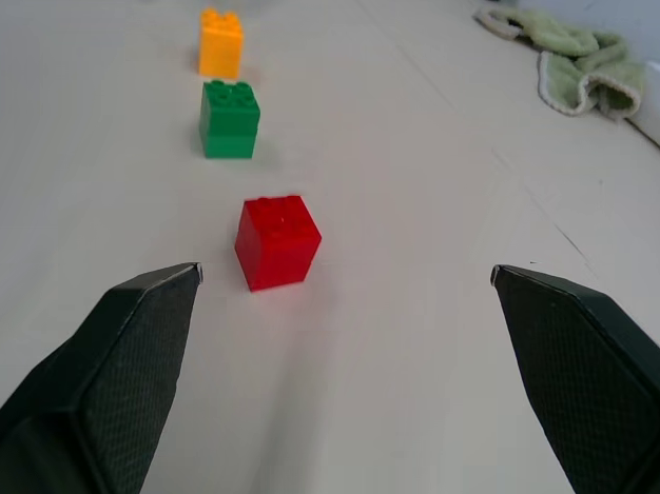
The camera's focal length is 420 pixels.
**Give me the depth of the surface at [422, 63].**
about 18.8 inches

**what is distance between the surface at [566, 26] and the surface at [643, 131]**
about 10.0 inches

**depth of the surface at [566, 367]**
about 2.9 inches

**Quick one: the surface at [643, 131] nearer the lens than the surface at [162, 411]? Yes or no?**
no

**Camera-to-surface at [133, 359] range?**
about 2.6 inches

